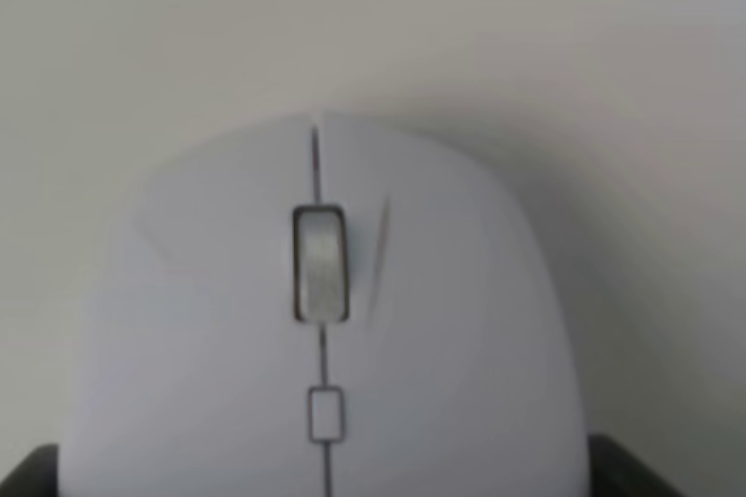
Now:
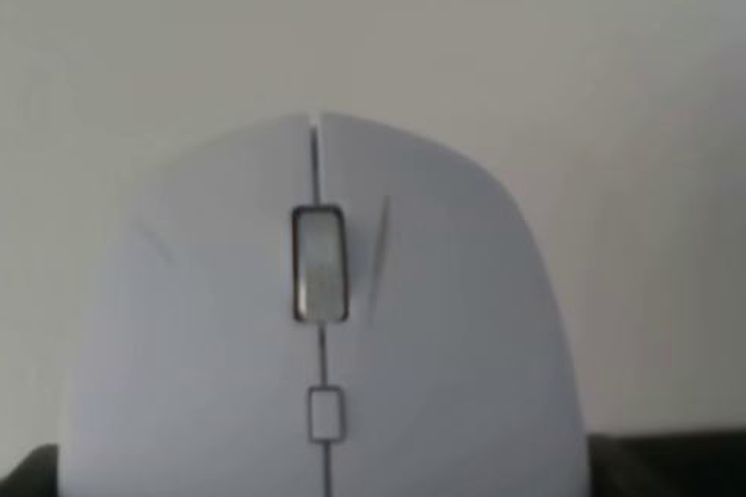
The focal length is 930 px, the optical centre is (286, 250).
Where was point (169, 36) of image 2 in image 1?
[46, 220]
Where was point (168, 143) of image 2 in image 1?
[44, 393]
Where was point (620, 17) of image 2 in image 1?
[721, 200]
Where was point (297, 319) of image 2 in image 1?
moved
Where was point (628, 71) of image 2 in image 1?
[739, 282]
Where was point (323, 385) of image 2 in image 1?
moved
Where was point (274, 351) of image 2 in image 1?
moved
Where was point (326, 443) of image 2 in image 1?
moved
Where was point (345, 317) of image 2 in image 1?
moved
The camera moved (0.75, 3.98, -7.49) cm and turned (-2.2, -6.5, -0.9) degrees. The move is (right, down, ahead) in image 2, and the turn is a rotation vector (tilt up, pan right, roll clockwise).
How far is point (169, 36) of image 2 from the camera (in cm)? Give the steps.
In image 1: (46, 220)
Lens distortion: small
Without the rotation = (46, 220) rotated by (2.2, 6.5, 0.9) degrees = (156, 182)
Shift in y = 182 − 36 = 146 px
Pixels from centre = 182 − 250 = -68 px
Depth = (focal length × move down − pixels from centre × move ahead) ÷ shift = (930 × 3.98 − (-68) × (-7.49)) ÷ 146 = (3701.4 − 509.32) ÷ 146 = 3192.08 ÷ 146 = 21.9 cm
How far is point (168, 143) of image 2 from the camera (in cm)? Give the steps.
In image 1: (44, 393)
Lens distortion: small
Without the rotation = (44, 393) rotated by (2.2, 6.5, 0.9) degrees = (153, 351)
Shift in y = 351 − 143 = 208 px
Pixels from centre = 351 − 250 = 101 px
Depth = (focal length × move down − pixels from centre × move ahead) ÷ shift = (930 × 3.98 − 101 × (-7.49)) ÷ 208 = (3701.4 − (-756.49)) ÷ 208 = 4457.89 ÷ 208 = 21.4 cm
